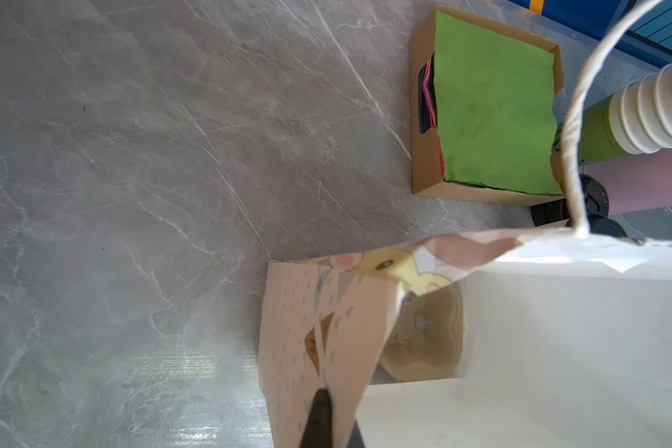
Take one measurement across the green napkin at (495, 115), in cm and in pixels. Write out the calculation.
Actual size ≈ 19.4 cm
Endpoints: (491, 31), (500, 188)
Size in the image = √((500 - 491)² + (188 - 31)²) = 157 px
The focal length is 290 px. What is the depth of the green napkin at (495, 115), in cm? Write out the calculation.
Distance from the camera = focal length · actual size / size in the image = 290 · 19.4 / 157 = 35.8 cm
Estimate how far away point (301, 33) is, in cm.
35.6
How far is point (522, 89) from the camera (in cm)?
39.3
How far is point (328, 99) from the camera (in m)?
0.36
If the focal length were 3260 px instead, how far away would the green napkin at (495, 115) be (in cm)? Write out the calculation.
Distance from the camera = focal length · actual size / size in the image = 3260 · 19.4 / 157 = 402.8 cm
